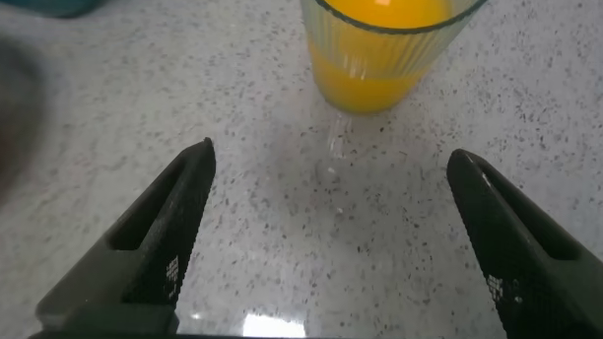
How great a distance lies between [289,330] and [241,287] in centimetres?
4.0

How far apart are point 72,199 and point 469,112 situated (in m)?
0.282

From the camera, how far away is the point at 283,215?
8.37 inches

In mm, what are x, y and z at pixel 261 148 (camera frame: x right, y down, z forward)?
(-27, -15, 222)

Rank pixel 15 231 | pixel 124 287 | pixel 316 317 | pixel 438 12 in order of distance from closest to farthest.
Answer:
1. pixel 124 287
2. pixel 438 12
3. pixel 316 317
4. pixel 15 231

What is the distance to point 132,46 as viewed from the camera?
0.241 metres

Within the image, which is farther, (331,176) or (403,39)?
(331,176)

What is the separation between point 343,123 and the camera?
8.73 inches

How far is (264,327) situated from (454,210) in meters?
0.143

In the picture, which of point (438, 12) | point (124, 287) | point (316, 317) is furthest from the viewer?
point (316, 317)

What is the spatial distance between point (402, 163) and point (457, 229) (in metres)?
0.055

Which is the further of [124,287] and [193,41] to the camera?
[193,41]

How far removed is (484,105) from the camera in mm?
219

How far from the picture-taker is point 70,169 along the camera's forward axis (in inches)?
8.91

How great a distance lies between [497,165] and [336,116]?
11.2 cm

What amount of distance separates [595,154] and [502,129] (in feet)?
0.201

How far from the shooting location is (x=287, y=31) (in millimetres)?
237

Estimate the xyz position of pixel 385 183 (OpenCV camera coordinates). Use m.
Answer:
(0.056, 0.010, 0.213)

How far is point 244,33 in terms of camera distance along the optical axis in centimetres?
23.9

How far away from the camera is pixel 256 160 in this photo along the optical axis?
22.0 centimetres

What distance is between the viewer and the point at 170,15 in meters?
0.245

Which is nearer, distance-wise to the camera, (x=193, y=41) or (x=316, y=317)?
(x=316, y=317)

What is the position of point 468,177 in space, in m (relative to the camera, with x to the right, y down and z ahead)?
(0.057, 0.003, 0.108)
